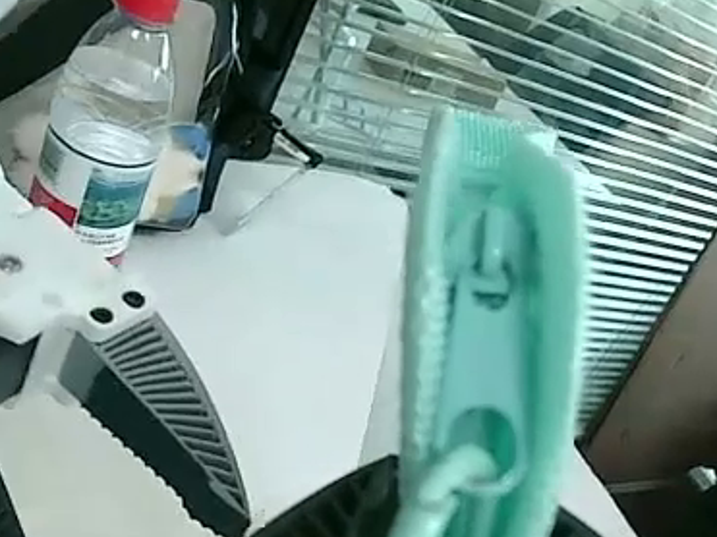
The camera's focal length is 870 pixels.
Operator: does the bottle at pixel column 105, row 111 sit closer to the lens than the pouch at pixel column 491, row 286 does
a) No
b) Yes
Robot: a
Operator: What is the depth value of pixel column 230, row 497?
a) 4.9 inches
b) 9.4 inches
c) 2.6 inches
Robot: b
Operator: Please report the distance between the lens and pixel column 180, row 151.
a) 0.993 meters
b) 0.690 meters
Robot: b
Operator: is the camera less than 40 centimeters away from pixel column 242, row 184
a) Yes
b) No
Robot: b
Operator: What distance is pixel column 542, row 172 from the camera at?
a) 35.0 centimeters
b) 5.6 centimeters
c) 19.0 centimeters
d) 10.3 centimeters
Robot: d
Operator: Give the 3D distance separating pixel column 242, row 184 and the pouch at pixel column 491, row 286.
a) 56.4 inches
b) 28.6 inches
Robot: b
